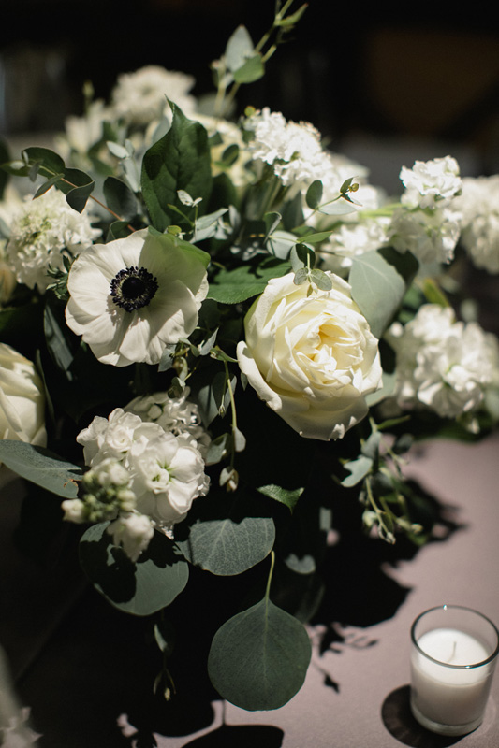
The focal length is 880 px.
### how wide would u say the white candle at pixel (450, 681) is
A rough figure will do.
42 millimetres.

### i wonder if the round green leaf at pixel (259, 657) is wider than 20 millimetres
Yep.

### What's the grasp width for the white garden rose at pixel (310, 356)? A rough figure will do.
85 millimetres.

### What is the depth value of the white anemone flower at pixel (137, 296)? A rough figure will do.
443 millimetres.

